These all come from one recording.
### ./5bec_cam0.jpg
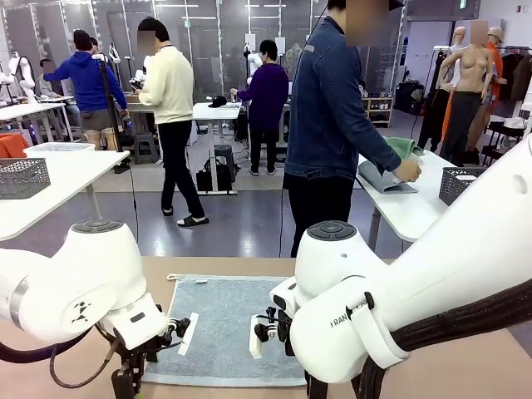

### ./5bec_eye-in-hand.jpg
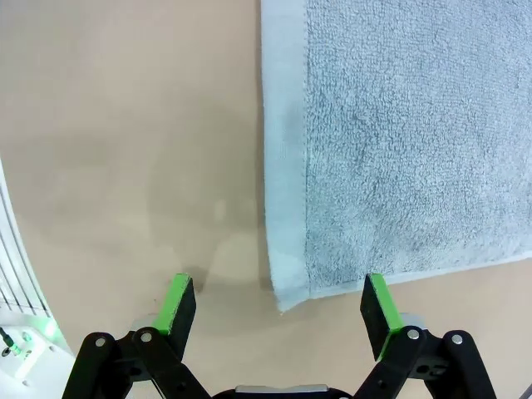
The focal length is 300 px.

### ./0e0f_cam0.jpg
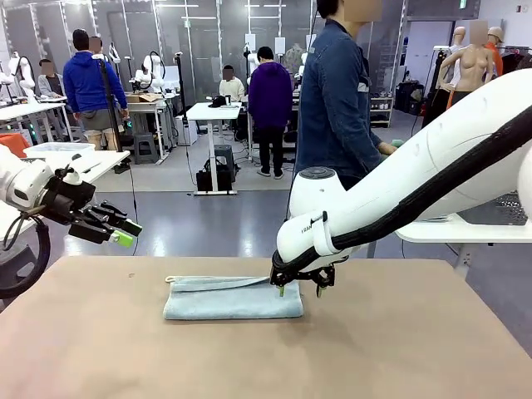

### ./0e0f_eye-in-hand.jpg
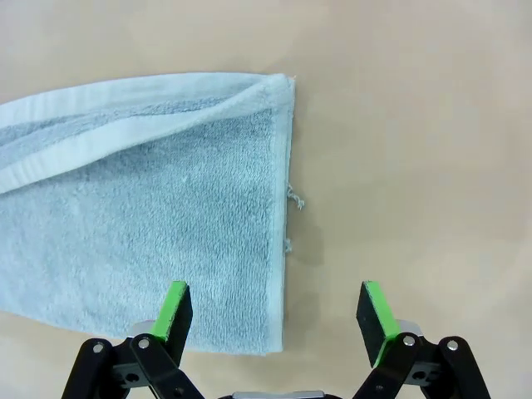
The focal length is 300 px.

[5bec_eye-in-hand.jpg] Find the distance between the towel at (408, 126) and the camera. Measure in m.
0.123 m
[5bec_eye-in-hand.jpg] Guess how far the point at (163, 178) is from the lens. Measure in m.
0.127 m
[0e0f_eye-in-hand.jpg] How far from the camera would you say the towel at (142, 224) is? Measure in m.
0.172 m
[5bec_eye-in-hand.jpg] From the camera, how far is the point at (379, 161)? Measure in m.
0.129 m
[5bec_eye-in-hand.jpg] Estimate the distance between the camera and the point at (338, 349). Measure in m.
0.175 m
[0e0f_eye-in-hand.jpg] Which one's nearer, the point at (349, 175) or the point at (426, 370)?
the point at (426, 370)
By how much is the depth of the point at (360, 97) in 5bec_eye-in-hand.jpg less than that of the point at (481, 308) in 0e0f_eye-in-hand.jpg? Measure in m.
0.059 m
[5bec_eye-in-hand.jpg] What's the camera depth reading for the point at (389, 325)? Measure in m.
0.095 m
